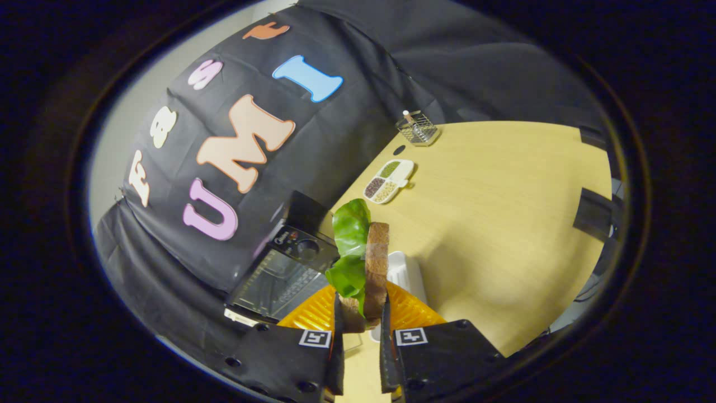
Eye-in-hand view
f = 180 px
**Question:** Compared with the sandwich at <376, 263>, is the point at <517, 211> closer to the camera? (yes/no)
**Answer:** No.

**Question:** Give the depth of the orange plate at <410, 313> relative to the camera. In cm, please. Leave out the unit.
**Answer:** 8.4

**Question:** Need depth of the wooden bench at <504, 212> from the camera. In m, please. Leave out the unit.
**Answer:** 0.199

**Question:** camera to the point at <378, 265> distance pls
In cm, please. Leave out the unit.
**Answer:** 11.0

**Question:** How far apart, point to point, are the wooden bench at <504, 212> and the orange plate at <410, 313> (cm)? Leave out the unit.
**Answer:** 21.3

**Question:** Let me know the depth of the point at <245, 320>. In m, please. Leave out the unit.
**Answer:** 0.276

